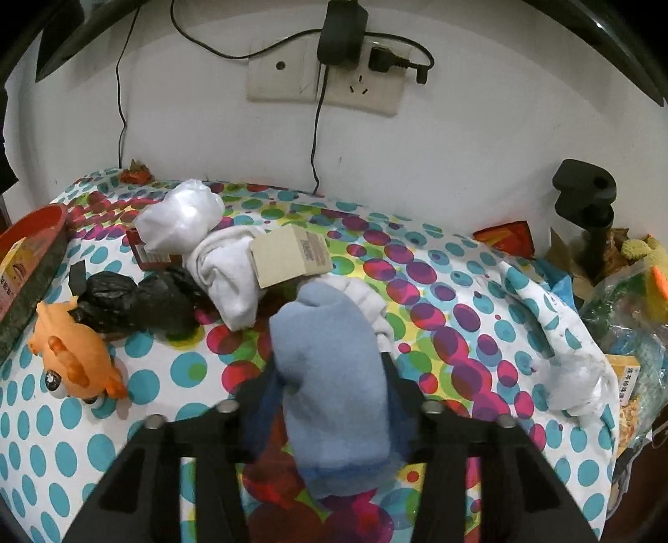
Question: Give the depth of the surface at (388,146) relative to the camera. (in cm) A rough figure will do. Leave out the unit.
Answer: 24

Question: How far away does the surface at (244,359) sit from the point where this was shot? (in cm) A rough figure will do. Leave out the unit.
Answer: 14

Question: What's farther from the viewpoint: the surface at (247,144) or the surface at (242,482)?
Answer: surface at (247,144)

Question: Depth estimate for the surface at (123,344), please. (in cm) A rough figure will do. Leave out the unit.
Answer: 13

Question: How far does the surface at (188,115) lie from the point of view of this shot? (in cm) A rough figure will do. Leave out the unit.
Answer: 25

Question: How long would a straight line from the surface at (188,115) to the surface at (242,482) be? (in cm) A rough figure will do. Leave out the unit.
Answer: 39

